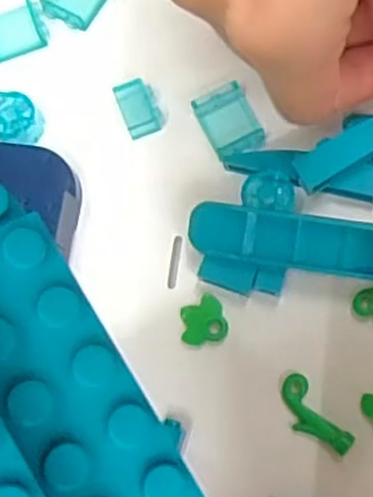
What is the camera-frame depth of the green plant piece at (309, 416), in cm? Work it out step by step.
Edge pixels: (282, 380), (344, 455)
Real span across the line of sight ≈ 2.7 cm
Span in the image = √((344 − 282)² + (455 − 380)²) = 97 px
Focal length ≈ 760 px
Distance = focal length × real span ÷ span in the image = 760 × 2.7 ÷ 97 = 21.2 cm
